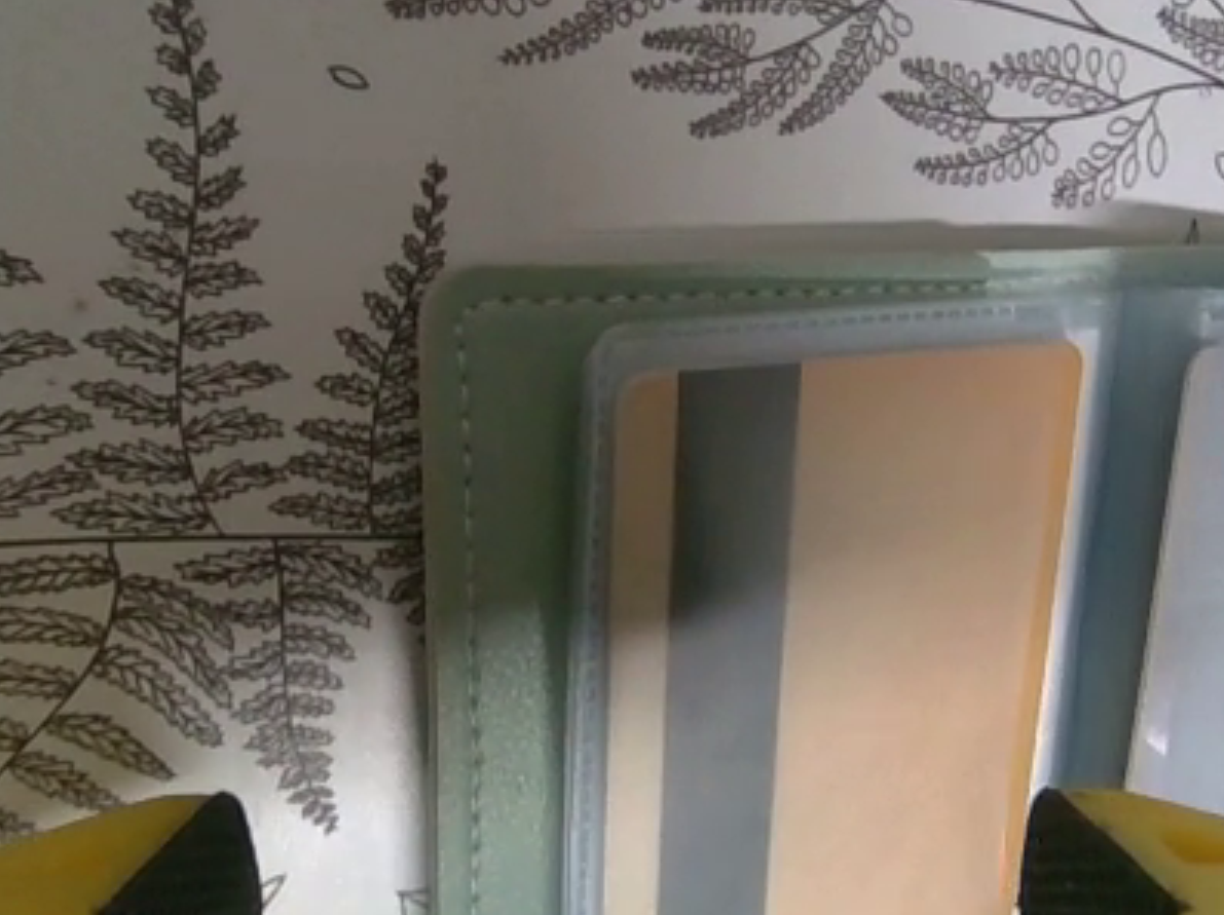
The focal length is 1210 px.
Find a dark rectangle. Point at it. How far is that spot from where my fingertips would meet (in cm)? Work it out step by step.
Where the fingertips would meet: pixel (637, 847), depth ~ 9.4 cm
Dark rectangle: pixel (738, 414), depth ~ 11.5 cm
Forward = object depth - fingertip depth = 11.5 - 9.4 = 2.1 cm
Right of the fingertips ~ 1.0 cm
Down from the fingertips ~ -3.4 cm
Distance = sqrt(forward**2 + right**2 + down**2) = sqrt(2.1**2 + 1.0**2 + (-3.4)**2) = 4.1 cm
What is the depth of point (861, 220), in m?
0.120
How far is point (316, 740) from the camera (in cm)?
11.0
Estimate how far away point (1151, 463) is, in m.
0.134
